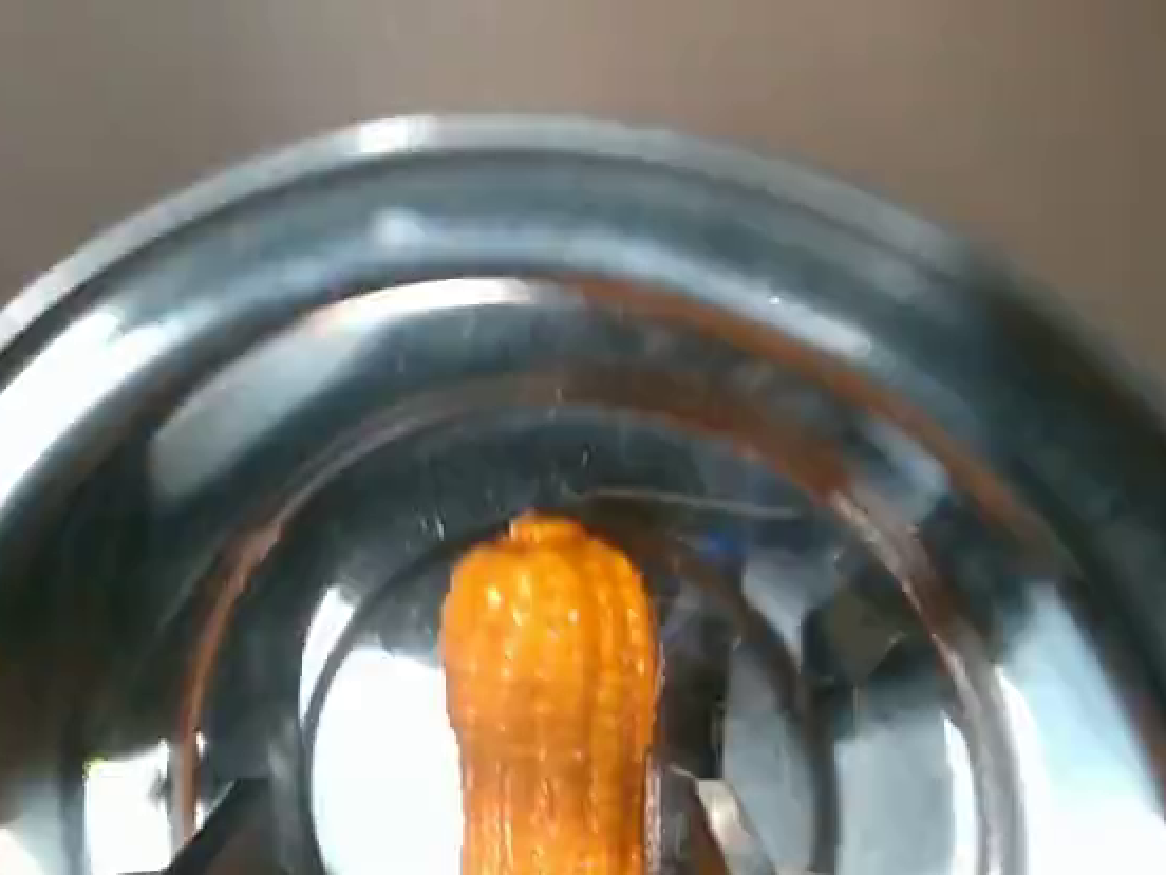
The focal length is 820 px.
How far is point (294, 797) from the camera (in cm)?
16.3
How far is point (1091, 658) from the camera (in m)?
0.128
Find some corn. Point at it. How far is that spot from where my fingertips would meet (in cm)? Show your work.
Where the fingertips would meet: pixel (488, 797), depth ~ 15.6 cm
Corn: pixel (552, 742), depth ~ 12.7 cm
Forward = object depth - fingertip depth = 12.7 - 15.6 = -2.9 cm
Right of the fingertips ~ 1.2 cm
Down from the fingertips ~ -1.9 cm
Straight-line distance = sqrt(forward**2 + right**2 + down**2) = sqrt((-2.9)**2 + 1.2**2 + (-1.9)**2) = 3.7 cm
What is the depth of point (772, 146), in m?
0.237
